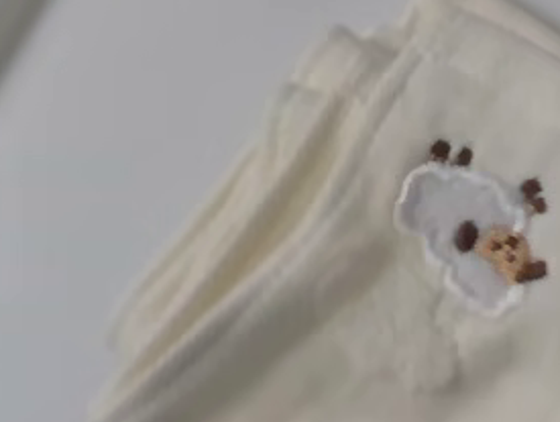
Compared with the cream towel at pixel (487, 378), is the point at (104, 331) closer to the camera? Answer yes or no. no
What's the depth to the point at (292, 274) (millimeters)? approx. 287 mm
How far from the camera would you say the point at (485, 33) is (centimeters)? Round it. approx. 29 cm
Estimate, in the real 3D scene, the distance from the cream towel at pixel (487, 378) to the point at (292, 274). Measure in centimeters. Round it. approx. 5 cm
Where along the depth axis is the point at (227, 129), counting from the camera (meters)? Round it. approx. 0.35 m
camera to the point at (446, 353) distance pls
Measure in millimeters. approx. 277 mm
